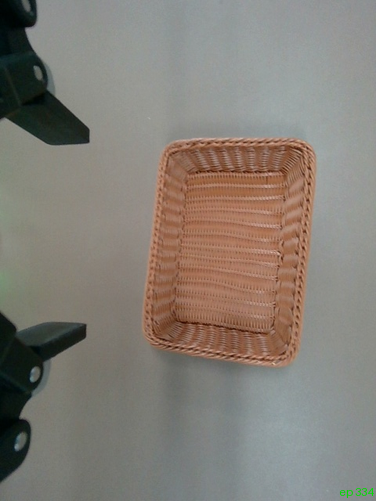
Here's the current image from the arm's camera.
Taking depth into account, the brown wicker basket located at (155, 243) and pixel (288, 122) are 12.1 inches apart.
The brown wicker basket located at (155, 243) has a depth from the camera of 19.8 inches.
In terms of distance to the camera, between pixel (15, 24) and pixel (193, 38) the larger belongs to pixel (193, 38).
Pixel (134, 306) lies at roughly 22.4 inches from the camera.
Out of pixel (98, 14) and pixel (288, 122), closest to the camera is pixel (288, 122).
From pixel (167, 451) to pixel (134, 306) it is 10.4 inches.
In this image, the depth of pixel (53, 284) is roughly 24.2 inches.
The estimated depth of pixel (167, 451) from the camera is 21.3 inches.
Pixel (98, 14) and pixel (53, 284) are 22.0 inches apart.
